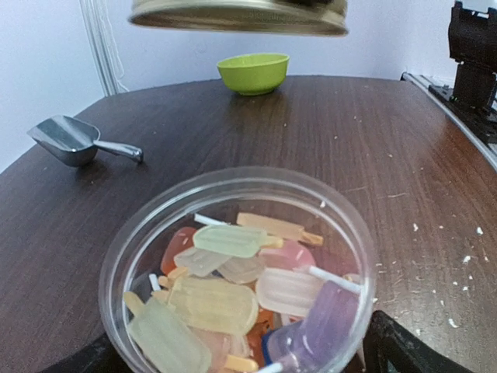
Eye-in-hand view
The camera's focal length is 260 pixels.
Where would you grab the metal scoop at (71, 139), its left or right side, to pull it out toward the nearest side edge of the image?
Left.

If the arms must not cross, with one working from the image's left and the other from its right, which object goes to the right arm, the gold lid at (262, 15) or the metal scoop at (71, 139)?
The gold lid.

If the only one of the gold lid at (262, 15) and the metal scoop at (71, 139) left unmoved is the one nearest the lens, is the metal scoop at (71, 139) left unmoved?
No.

